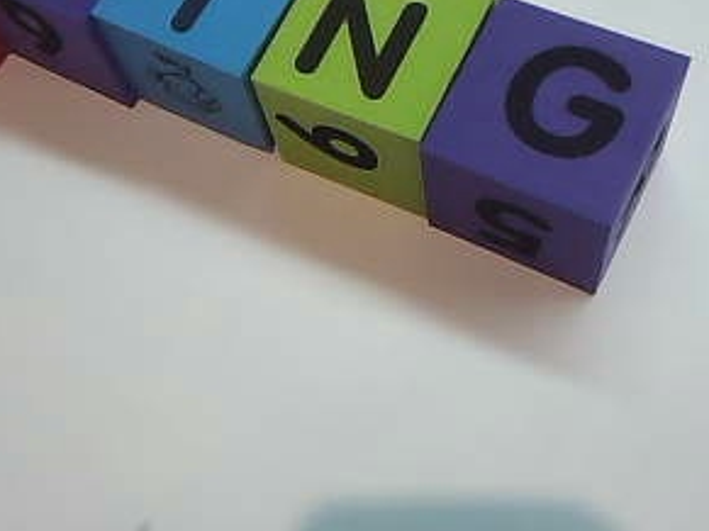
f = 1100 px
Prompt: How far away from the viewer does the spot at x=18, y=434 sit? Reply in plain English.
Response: Close to 12.4 inches.

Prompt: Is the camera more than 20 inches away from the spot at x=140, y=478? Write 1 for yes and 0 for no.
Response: 0

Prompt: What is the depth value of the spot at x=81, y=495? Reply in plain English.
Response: Depth: 12.1 inches.

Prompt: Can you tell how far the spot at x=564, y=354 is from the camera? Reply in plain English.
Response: The camera is 12.1 inches from the spot at x=564, y=354.

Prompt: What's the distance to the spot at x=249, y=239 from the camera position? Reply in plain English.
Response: That's 12.9 inches.

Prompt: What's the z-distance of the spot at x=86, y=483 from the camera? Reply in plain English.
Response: The camera is 12.1 inches from the spot at x=86, y=483.

